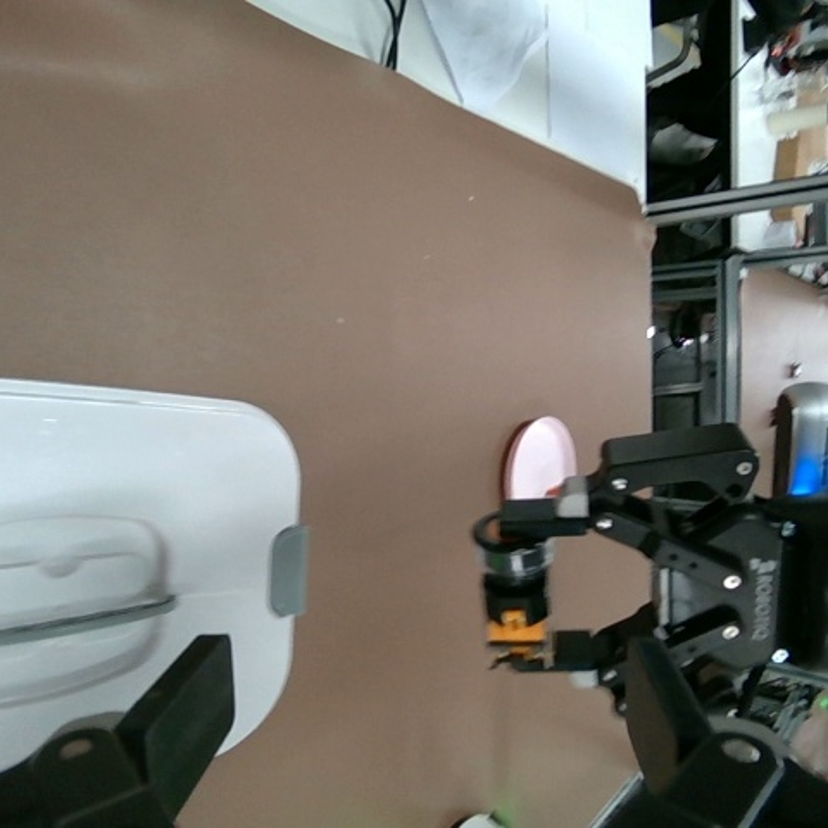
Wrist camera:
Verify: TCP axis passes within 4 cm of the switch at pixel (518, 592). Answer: no
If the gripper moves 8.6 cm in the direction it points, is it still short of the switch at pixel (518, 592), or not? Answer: yes
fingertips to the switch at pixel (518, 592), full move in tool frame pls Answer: right: 3.5 cm, down: 4.4 cm and forward: 18.5 cm
